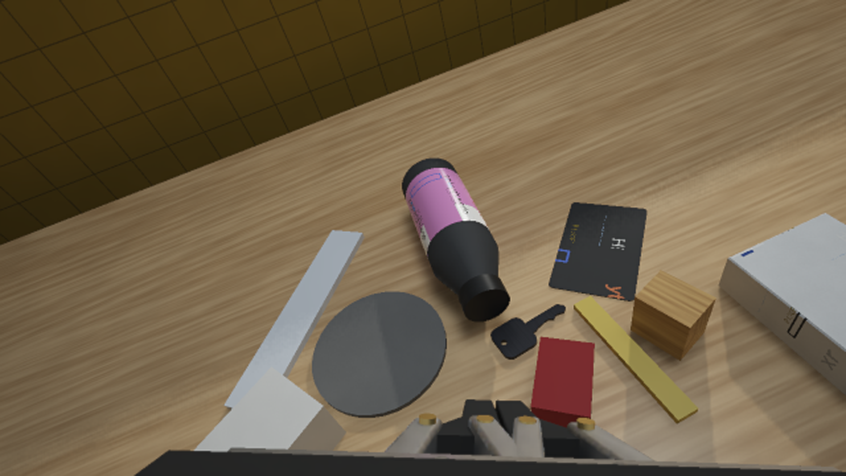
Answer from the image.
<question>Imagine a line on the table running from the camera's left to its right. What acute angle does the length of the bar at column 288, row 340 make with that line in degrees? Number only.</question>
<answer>71</answer>
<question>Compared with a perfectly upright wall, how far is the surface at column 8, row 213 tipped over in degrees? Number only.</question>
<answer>0</answer>
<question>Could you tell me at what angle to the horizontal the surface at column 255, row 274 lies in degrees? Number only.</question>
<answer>0</answer>
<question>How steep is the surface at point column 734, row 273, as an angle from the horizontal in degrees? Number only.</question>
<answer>89</answer>
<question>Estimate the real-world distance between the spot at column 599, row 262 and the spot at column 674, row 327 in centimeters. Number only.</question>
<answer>8.0</answer>
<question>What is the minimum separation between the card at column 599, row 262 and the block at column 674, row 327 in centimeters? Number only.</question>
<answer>1.1</answer>
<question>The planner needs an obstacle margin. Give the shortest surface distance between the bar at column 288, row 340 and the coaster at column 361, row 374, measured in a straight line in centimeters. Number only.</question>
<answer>1.0</answer>
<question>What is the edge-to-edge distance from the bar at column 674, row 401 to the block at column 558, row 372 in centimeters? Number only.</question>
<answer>1.4</answer>
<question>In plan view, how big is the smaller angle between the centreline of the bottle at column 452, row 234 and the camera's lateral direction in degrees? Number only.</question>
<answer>75</answer>
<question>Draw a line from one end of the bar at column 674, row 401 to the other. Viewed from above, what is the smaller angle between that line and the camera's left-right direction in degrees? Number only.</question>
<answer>67</answer>
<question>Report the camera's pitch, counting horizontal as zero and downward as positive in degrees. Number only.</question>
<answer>43</answer>
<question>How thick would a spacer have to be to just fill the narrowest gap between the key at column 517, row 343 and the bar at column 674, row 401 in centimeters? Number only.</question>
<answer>0.5</answer>
